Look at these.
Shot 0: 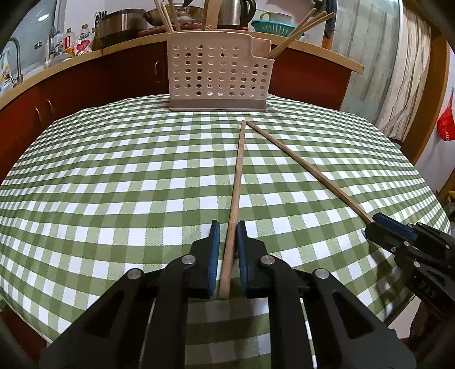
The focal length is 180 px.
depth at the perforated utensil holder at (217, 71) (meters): 0.243
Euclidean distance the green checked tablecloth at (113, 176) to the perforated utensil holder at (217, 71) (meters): 0.221
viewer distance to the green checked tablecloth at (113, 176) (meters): 0.161
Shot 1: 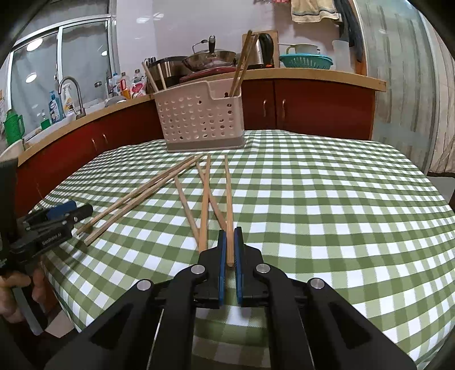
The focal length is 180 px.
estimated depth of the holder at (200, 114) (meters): 0.316
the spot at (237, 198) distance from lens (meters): 0.208
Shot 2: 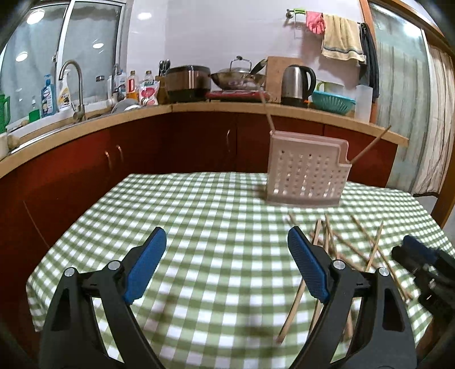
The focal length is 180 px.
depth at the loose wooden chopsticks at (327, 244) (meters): 0.245
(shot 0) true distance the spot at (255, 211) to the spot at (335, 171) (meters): 0.136
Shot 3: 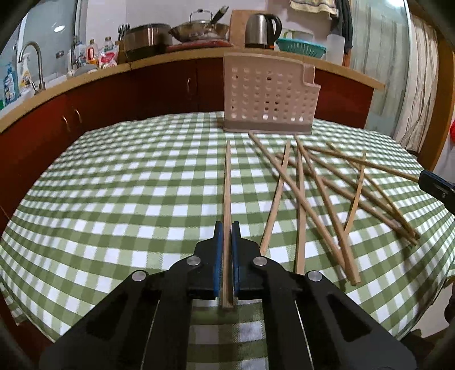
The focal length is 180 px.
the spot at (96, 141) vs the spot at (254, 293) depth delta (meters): 0.249
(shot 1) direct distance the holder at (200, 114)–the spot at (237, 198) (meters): 0.204
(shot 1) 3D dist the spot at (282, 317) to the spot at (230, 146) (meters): 0.331
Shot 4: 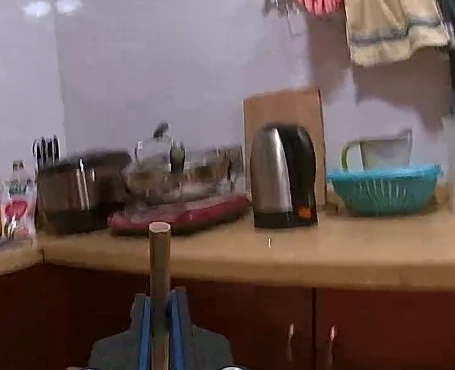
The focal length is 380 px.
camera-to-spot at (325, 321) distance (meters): 0.576
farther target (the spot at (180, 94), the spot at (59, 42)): spot at (59, 42)
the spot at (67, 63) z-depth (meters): 1.637
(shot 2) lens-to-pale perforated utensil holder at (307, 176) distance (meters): 0.324
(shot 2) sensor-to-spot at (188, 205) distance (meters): 0.363
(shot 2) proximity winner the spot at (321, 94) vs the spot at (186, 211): spot at (186, 211)
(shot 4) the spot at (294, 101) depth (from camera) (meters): 1.121
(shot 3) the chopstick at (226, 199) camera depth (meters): 0.171
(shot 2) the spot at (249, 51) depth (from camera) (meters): 1.006
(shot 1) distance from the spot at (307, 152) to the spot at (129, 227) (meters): 0.311
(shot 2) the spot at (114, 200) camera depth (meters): 0.364
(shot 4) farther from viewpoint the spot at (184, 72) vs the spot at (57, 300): spot at (184, 72)
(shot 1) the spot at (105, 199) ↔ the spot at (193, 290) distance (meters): 0.271
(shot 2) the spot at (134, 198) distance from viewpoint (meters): 0.378
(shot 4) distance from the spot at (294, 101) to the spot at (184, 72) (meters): 0.437
